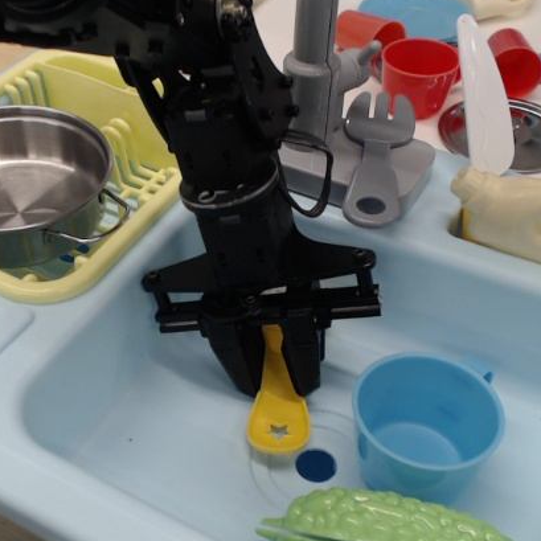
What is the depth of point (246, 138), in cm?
29.5
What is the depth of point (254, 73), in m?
0.280
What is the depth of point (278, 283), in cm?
33.2
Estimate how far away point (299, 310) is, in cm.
33.7
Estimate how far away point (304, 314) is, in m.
0.336
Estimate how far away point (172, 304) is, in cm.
36.8
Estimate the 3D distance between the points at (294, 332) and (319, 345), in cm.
1.3
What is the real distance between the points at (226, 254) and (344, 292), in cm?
5.5
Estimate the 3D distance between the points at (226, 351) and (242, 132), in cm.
10.5
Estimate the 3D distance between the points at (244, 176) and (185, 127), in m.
0.028
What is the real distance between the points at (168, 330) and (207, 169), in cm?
9.2
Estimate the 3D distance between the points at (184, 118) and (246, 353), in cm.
12.0
